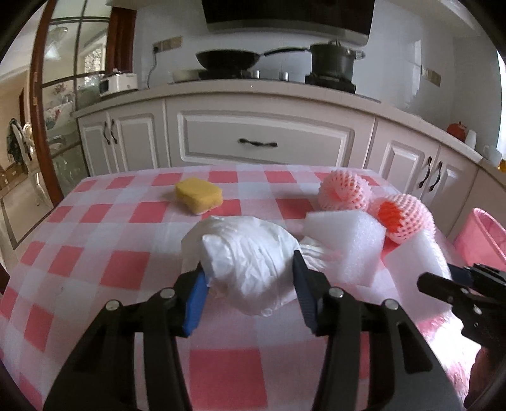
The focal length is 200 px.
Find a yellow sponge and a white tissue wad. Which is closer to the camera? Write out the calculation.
Yellow sponge: at (199, 194), depth ≈ 26.2 cm
White tissue wad: at (245, 254), depth ≈ 10.1 cm
Comparison: 10.1 < 26.2
Closer: white tissue wad
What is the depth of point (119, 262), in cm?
18.8
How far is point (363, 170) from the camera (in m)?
0.475
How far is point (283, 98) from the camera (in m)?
0.522
